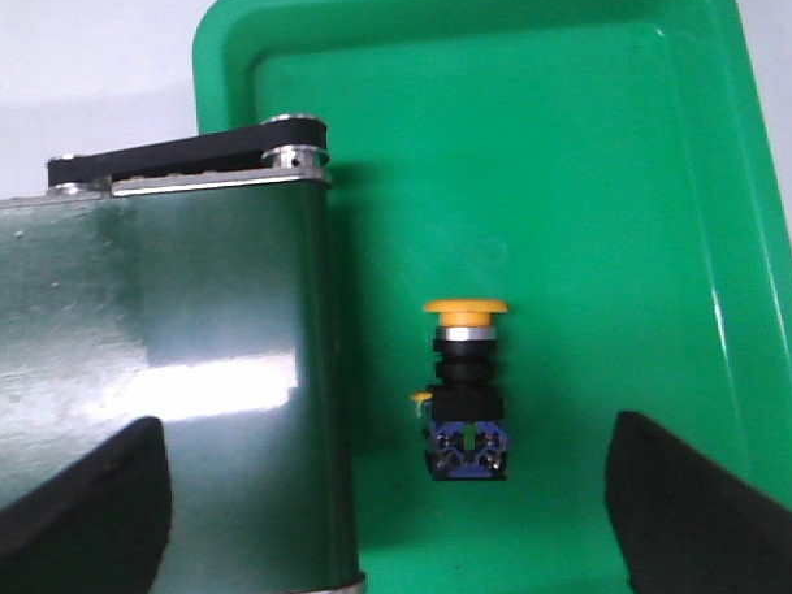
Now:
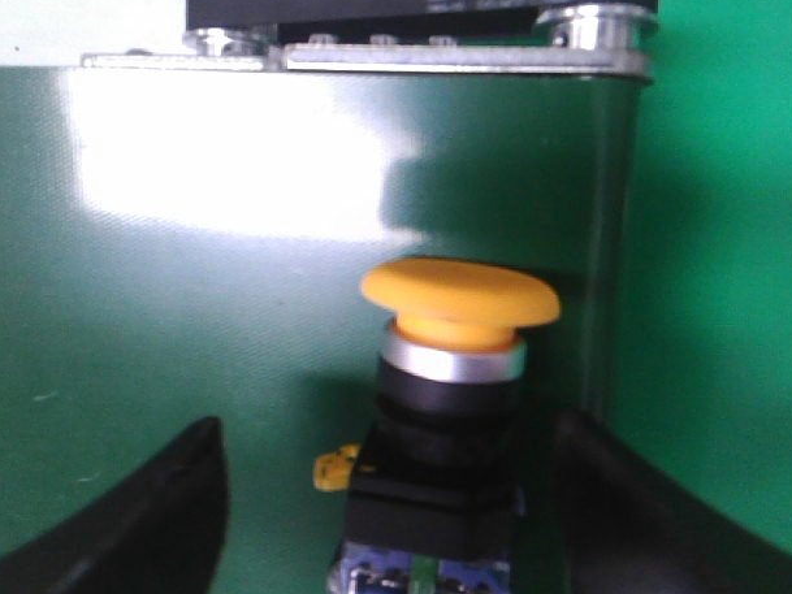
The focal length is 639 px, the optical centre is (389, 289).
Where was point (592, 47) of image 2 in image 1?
[292, 166]
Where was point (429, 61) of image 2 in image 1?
[200, 182]
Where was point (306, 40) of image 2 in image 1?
[126, 179]
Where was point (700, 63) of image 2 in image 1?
[392, 179]
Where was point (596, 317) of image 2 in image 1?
[321, 313]
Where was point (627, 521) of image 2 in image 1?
on the gripper
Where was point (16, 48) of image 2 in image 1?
out of view
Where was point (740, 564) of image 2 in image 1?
on the gripper
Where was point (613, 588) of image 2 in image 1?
on the gripper
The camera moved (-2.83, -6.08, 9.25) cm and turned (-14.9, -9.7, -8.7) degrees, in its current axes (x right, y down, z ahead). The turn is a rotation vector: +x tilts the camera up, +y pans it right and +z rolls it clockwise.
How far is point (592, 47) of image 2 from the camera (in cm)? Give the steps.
In image 1: (292, 166)
Lens distortion: small
Corrected for the turn = (292, 166) rotated by (14.9, 9.7, 8.7) degrees = (432, -24)
Parallax in x = 432 - 592 = -160 px
Pixels from centre = 432 - 389 = 43 px
Depth = (focal length * move right - pixels from centre * move ahead) / parallax = (639 * (-2.83) - 43 * 9.25) / (-160) = (-1808.37 - 397.75) / (-160) = -2206.12 / (-160) = 13.8 cm
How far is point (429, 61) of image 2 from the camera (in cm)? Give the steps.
In image 1: (200, 182)
Lens distortion: small
Corrected for the turn = (200, 182) rotated by (14.9, 9.7, 8.7) degrees = (334, -15)
Parallax in x = 334 - 429 = -95 px
Pixels from centre = 334 - 389 = -55 px
Depth = (focal length * move right - pixels from centre * move ahead) / parallax = (639 * (-2.83) - (-55) * 9.25) / (-95) = (-1808.37 - (-508.75)) / (-95) = -1299.62 / (-95) = 13.7 cm
